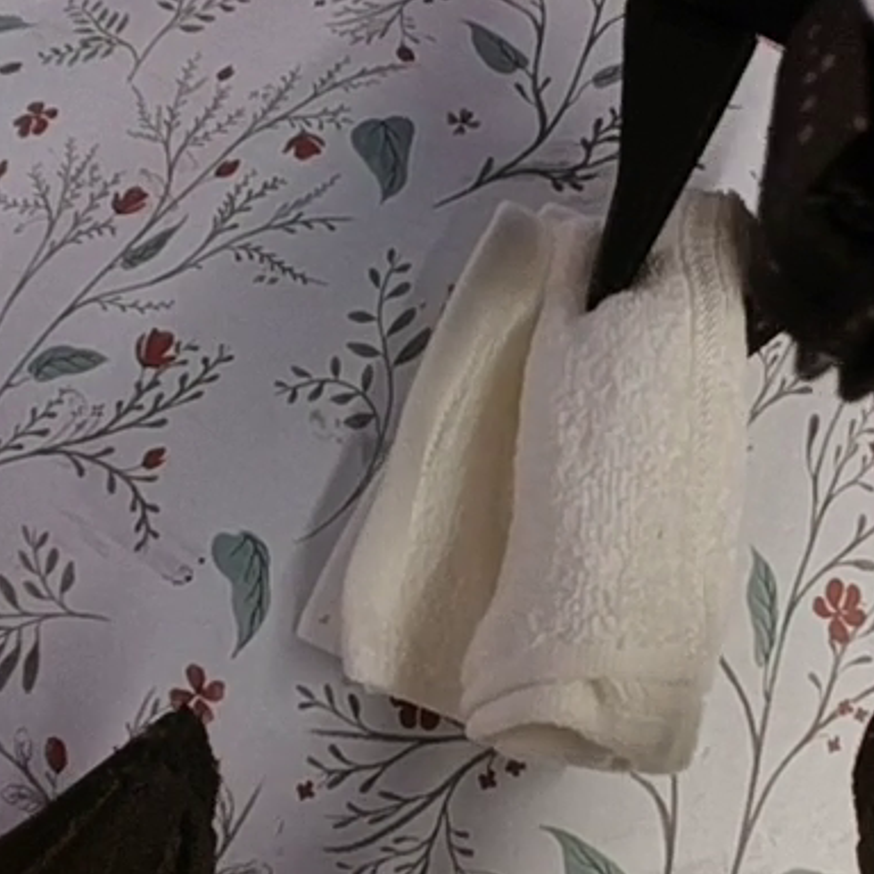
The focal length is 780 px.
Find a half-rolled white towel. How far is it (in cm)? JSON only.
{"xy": [597, 642], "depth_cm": 11.8}
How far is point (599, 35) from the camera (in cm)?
26.2
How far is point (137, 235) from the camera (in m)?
0.200
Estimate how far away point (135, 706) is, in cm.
14.6
